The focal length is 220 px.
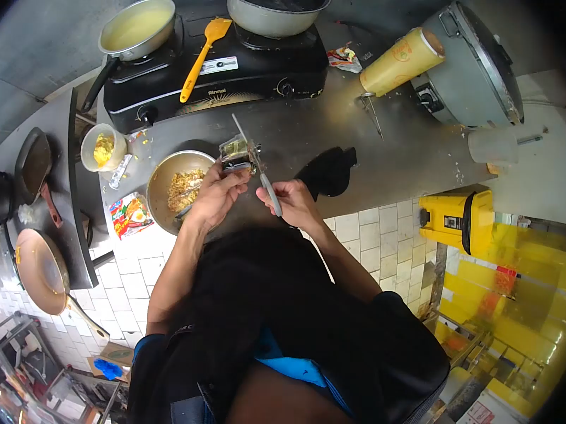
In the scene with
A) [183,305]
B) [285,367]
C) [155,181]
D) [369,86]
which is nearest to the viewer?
[285,367]

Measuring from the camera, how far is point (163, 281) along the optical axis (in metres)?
0.337

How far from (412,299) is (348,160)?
1788 mm

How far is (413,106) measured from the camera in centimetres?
65.8

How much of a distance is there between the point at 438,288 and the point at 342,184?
202.6 cm

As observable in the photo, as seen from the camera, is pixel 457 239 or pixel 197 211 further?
pixel 457 239

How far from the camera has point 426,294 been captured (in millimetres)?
1707

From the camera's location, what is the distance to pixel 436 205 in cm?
142.2

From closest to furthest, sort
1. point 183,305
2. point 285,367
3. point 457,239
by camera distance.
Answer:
1. point 285,367
2. point 183,305
3. point 457,239

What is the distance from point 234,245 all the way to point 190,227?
0.113 meters

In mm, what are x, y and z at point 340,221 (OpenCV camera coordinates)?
(397, 65, 1472)

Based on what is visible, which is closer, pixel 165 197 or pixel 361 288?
pixel 361 288

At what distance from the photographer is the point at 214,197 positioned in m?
0.349

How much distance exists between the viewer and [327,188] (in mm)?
569

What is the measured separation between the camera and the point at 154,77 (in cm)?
38.9

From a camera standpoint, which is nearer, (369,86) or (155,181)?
(155,181)

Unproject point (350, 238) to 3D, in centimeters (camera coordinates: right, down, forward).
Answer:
(47.3, 18.0, 147.1)

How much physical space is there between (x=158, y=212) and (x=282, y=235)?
0.967 feet

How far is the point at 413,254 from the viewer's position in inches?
63.95

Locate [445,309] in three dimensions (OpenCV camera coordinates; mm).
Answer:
(1802, 1032, 1699)

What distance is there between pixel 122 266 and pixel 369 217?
5.793 feet

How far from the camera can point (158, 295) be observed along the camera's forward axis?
33.1 centimetres

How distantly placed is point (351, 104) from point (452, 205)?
49.25 inches
